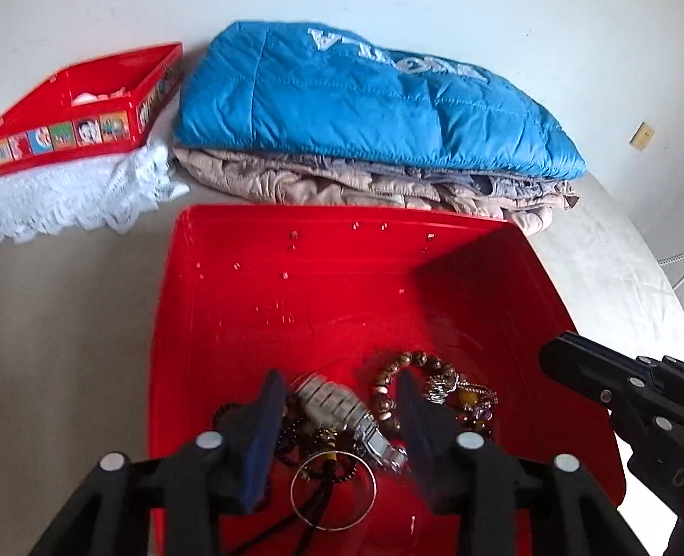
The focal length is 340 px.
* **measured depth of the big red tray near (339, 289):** 25.2 cm.
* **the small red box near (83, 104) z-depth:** 22.7 cm.
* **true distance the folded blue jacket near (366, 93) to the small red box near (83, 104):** 28.5 cm.
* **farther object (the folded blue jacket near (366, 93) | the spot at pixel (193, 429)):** The folded blue jacket near (366, 93).
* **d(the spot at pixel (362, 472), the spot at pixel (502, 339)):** 15.9 cm.
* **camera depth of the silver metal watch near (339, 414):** 17.3 cm.
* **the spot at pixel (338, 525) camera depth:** 14.8 cm.
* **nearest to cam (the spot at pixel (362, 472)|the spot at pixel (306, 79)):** The spot at pixel (362, 472).
